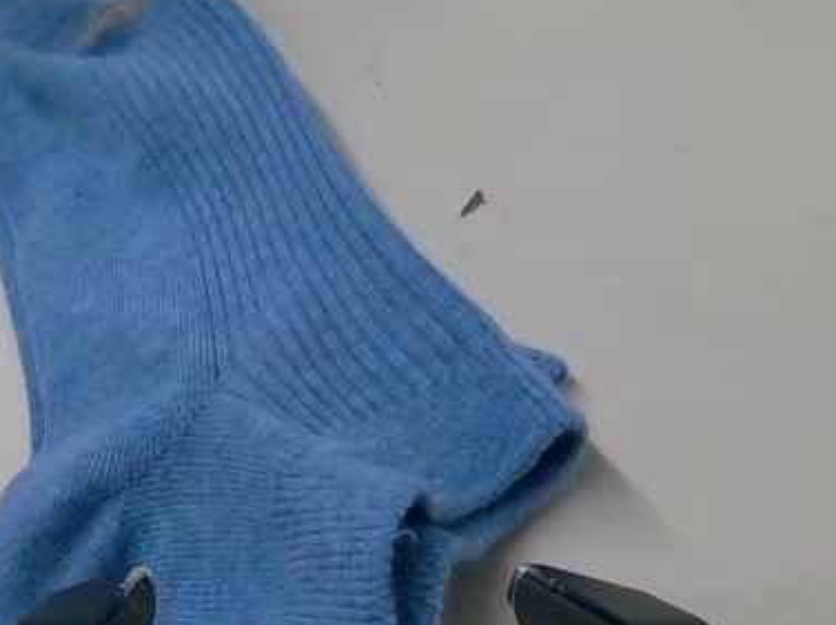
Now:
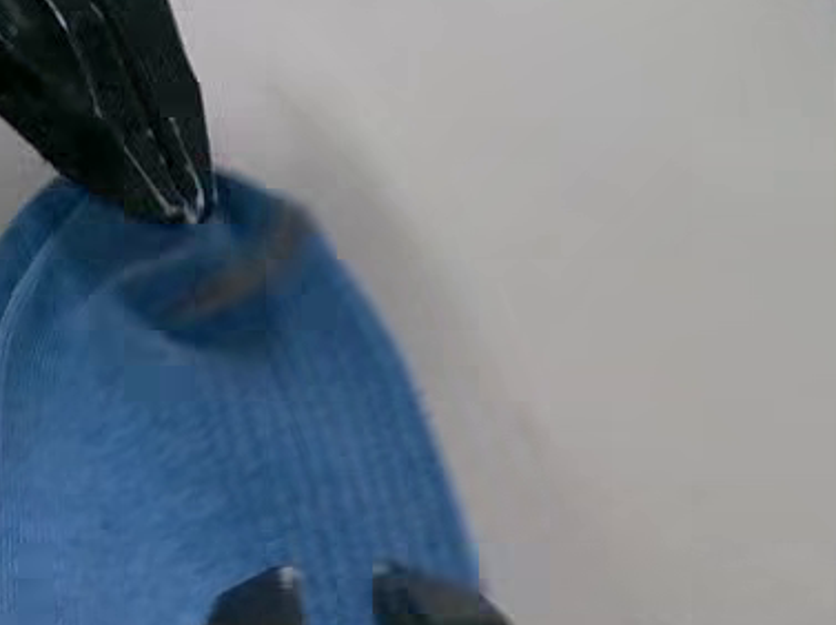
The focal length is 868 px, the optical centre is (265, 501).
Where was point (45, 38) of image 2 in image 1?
out of view
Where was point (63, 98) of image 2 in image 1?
out of view
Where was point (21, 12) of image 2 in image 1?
out of view
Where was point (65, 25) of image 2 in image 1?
out of view
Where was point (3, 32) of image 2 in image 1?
out of view
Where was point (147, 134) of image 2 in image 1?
out of view
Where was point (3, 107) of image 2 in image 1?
out of view
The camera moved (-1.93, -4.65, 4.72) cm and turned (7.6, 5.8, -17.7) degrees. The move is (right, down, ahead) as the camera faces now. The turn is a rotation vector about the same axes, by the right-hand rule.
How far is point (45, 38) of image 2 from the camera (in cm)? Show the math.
Same point in image 1: out of view, so can't triangulate
Estimated depth ≈ 12.5 cm
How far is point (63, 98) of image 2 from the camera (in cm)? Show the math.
Same point in image 1: out of view, so can't triangulate
Estimated depth ≈ 12.4 cm
